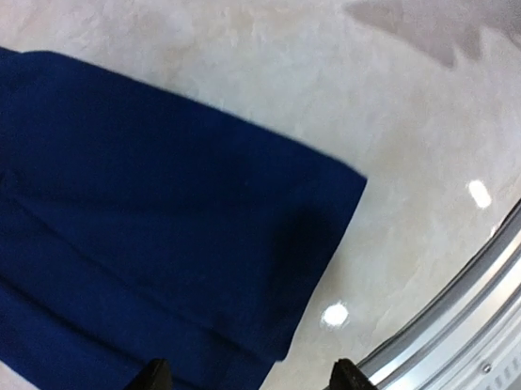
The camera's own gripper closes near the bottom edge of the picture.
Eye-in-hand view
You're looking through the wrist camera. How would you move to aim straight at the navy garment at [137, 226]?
Left: 2.5 in / up: 0.2 in
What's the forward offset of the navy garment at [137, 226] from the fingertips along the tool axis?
Approx. 3.6 in
